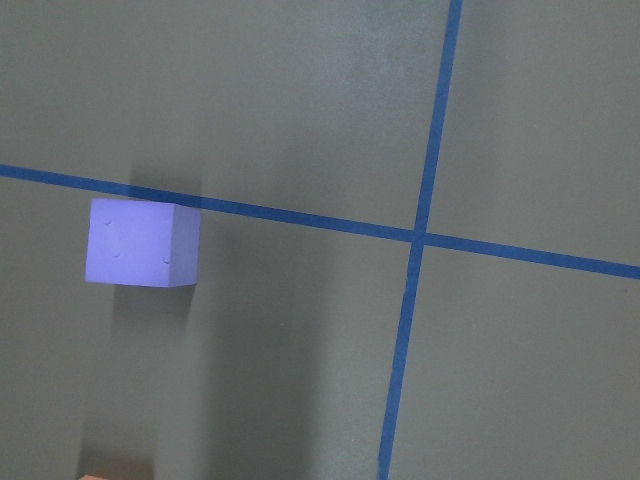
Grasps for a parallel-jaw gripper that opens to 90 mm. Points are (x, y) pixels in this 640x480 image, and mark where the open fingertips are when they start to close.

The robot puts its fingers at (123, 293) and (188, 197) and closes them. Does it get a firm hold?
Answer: Yes

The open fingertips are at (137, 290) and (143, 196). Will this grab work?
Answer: Yes

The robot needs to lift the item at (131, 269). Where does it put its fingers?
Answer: [[139, 189], [165, 299]]

